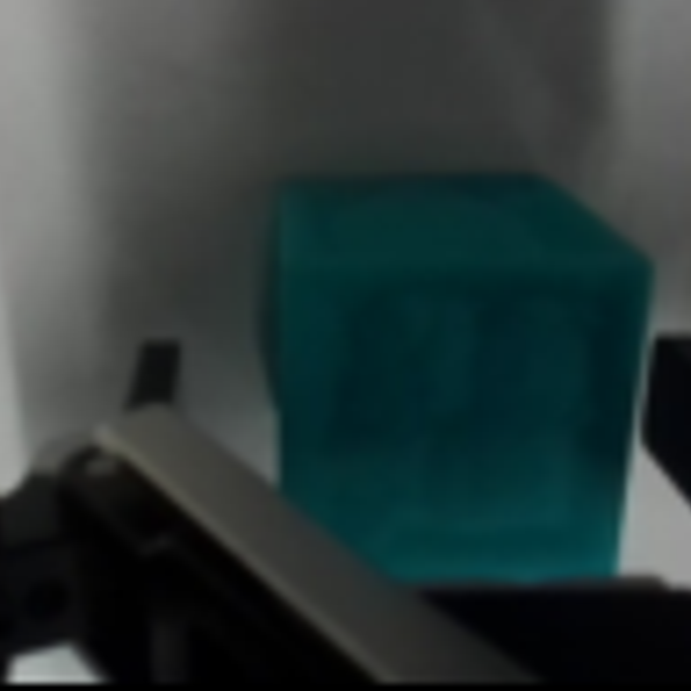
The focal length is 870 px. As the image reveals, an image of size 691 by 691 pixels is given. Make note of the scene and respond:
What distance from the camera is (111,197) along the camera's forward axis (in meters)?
0.170

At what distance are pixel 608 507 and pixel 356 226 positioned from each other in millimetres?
62

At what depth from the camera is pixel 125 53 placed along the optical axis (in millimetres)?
159

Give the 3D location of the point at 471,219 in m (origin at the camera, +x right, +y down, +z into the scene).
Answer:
(0.022, -0.022, 0.154)

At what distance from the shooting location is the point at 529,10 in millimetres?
164

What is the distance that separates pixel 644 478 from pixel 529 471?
6.7 cm

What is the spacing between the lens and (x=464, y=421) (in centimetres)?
14.6

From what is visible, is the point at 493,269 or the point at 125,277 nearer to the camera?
the point at 493,269

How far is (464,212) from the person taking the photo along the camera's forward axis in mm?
158

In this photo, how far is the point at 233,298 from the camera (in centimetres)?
18.1

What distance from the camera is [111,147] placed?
6.52 inches

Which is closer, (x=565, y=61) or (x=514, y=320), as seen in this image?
(x=514, y=320)

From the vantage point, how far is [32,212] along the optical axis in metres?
0.169

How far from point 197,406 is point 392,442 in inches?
2.31

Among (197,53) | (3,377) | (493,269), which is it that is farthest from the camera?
(3,377)

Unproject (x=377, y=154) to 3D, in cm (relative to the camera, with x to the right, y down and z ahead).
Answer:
(0.6, -3.8, 17.2)

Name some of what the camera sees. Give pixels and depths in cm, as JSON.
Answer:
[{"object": "small teal-blue cube", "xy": [457, 370], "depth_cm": 14.3}]

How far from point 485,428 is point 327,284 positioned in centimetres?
3.6
